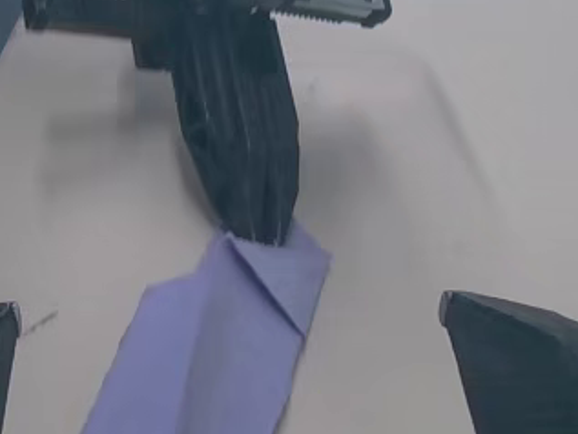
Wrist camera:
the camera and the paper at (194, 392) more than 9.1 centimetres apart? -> yes
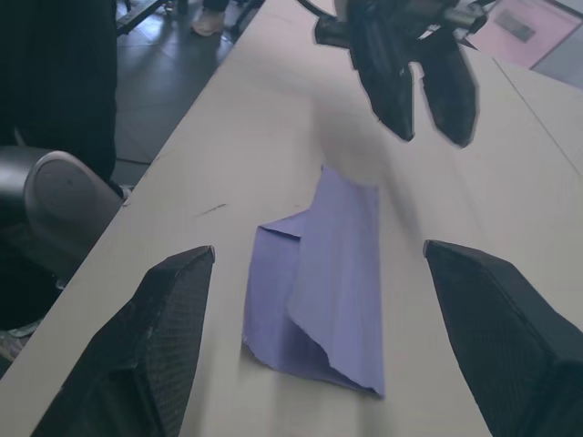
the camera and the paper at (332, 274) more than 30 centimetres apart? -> no
